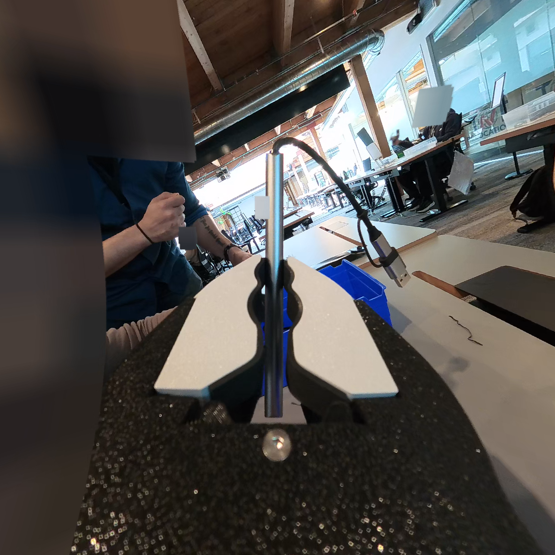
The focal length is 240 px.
how far away is the white table at (485, 347) from the camera in this shot
A. 19.3 inches B. 12.7 inches
-> B. 12.7 inches
how far away is the silver USB plug at (395, 268) from the camera in this shot
A. 12.3 inches B. 17.7 inches
-> A. 12.3 inches
how far away is the blue shirt at (160, 274) from the camera in this shot
A. 27.5 inches B. 42.4 inches
-> A. 27.5 inches
how far away is the point at (176, 287) from the camera in this shot
A. 51.5 inches B. 29.7 inches
-> B. 29.7 inches
how far away is the point at (481, 97) from the camera in this shot
A. 157.4 inches B. 312.6 inches
-> A. 157.4 inches
how far away is the point at (293, 486) from the camera in this shot
A. 1.0 inches B. 1.7 inches
-> B. 1.7 inches
please estimate depth for the point at (534, 70)
A. 125.9 inches B. 61.6 inches C. 43.1 inches D. 88.1 inches
-> A. 125.9 inches
How far does the point at (348, 367) lie from the point of view of this shot?
A. 2.8 inches B. 5.2 inches C. 1.5 inches
-> A. 2.8 inches
